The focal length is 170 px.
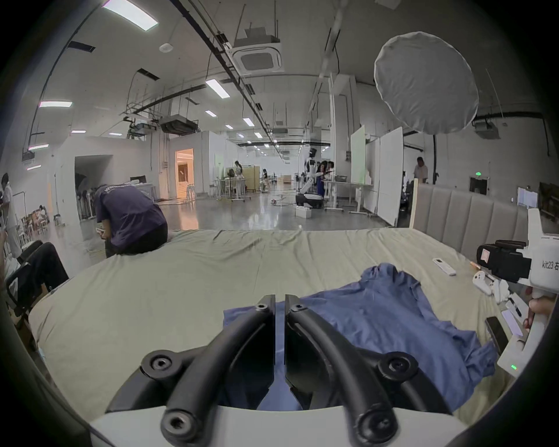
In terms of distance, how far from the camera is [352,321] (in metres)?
0.336

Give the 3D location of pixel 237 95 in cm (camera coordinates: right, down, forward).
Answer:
(-163.4, -500.4, 503.1)

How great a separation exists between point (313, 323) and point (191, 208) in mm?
5264

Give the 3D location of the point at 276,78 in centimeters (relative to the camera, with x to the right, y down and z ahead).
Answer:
(-10.8, -546.0, 461.2)

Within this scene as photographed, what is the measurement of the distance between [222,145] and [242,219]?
5.209m

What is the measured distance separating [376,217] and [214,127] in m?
7.417

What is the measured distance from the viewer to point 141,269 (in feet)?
1.712

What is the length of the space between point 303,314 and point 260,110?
26.926 ft

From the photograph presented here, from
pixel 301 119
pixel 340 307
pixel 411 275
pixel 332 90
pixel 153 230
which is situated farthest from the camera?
pixel 301 119

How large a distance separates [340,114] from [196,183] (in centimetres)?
630.0

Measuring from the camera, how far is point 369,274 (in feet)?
1.620

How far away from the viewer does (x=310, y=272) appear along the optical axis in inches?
22.32

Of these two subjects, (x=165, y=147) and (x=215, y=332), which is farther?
(x=165, y=147)

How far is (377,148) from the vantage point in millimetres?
3018

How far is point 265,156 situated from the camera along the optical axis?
272.36 inches

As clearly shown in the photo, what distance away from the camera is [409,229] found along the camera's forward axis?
38.85 inches

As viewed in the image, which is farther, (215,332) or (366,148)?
(366,148)

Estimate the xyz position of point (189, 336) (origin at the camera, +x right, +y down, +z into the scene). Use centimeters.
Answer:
(-20.6, 25.6, 28.4)

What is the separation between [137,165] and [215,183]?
3.669m

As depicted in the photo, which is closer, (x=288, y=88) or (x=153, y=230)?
(x=153, y=230)

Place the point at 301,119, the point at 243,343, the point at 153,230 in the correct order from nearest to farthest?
the point at 243,343 < the point at 153,230 < the point at 301,119

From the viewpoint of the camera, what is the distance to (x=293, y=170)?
679.0cm

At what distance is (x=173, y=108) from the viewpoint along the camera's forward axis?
4.862 metres
